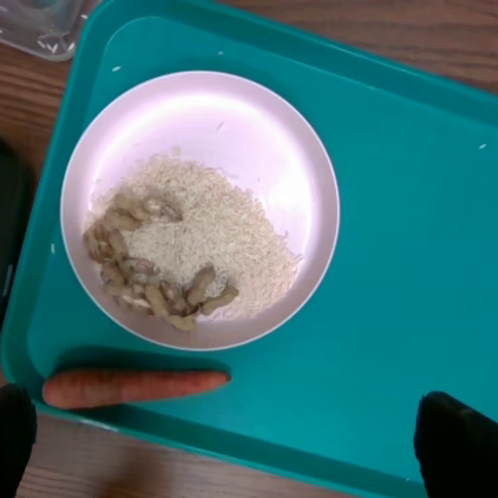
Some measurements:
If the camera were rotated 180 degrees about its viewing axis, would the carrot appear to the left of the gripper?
no

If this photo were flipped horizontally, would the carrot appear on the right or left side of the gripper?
right

